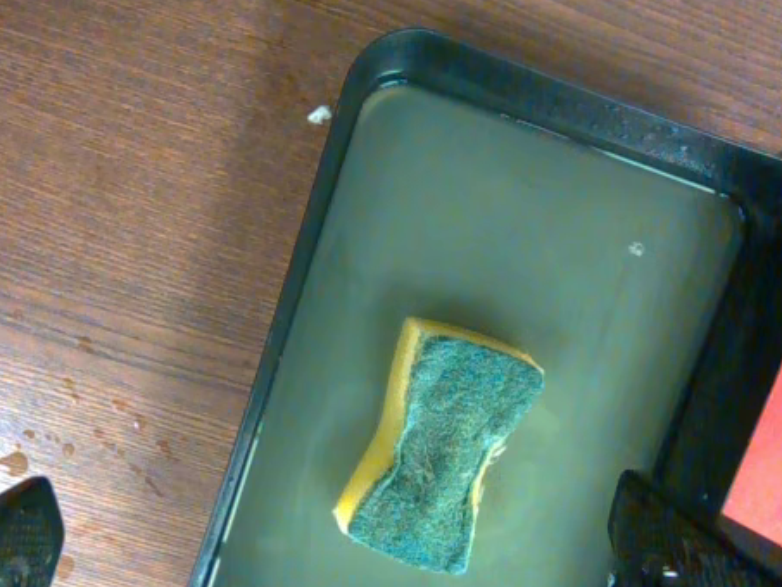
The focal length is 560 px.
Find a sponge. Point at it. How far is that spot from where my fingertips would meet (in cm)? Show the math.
Where the fingertips would meet: pixel (334, 505), depth ≈ 9.5 cm
Sponge: pixel (466, 382), depth ≈ 21.6 cm
Forward = object depth - fingertip depth = 21.6 - 9.5 = 12.1 cm
Right of the fingertips ≈ 5.0 cm
Down from the fingertips ≈ -0.5 cm
Straight-line distance = sqrt(forward^2 + right^2 + down^2) = sqrt(12.1^2 + 5.0^2 + (-0.5)^2) = 13.1 cm
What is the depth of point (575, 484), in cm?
25.0
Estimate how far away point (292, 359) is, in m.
0.238
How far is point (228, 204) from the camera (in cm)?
23.6
